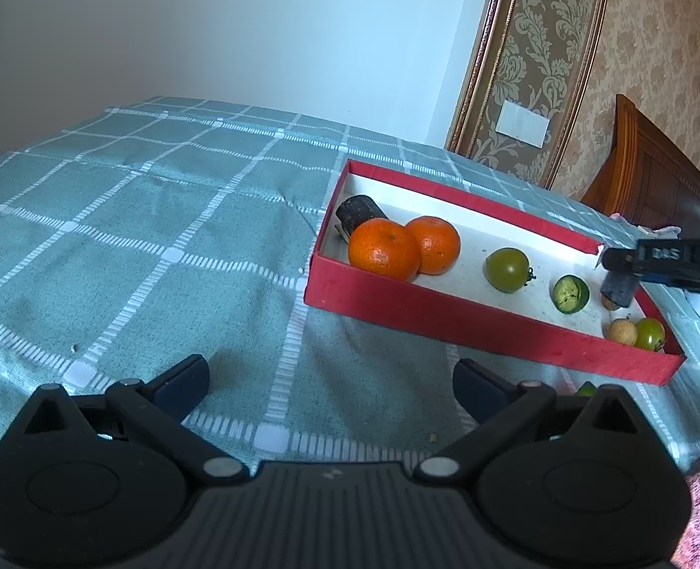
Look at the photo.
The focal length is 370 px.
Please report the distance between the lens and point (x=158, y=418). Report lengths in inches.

Approx. 2.9 inches

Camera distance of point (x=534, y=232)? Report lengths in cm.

Approx. 34.9 centimetres

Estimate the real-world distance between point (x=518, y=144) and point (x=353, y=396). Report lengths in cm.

Approx. 93.0 centimetres

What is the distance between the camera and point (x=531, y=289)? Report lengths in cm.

Approx. 28.7 centimetres

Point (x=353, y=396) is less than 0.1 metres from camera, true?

No

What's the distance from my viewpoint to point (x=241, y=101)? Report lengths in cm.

Approx. 74.6 centimetres

